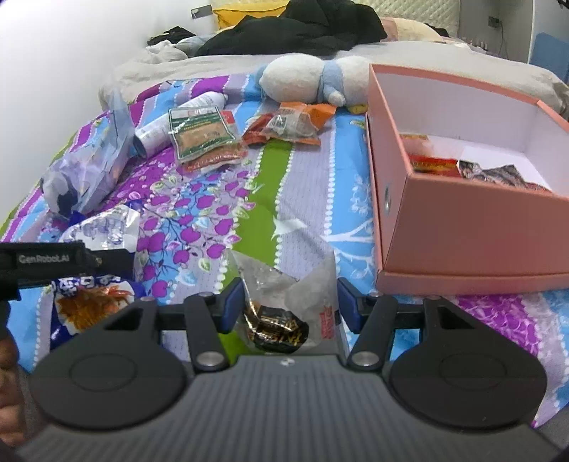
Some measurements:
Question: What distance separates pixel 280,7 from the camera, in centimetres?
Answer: 132.4

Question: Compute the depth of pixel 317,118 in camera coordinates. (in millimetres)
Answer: 396

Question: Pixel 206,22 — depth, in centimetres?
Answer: 157.2

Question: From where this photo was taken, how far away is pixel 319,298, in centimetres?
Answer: 12.1

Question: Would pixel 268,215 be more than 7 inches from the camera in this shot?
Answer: yes

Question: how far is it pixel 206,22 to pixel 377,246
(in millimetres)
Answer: 2193

